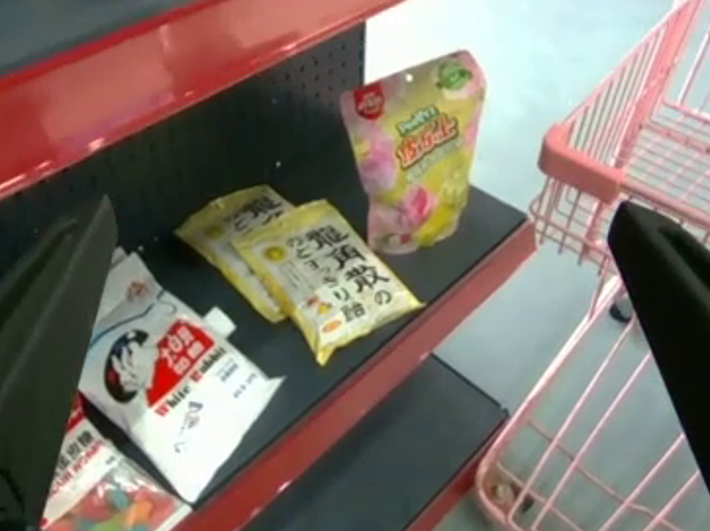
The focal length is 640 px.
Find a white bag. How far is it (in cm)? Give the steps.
Position in the image: (173, 385)
Edges: (118, 424), (204, 325)
Size in the image = √((204 − 118)² + (424 − 325)²) = 131 px
True size ≈ 11.5 cm
Distance = focal length × true size ÷ size in the image = 640 × 11.5 ÷ 131 = 56.2 cm
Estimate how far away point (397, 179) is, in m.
0.660
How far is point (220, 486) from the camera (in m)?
0.551
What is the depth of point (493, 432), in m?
0.970
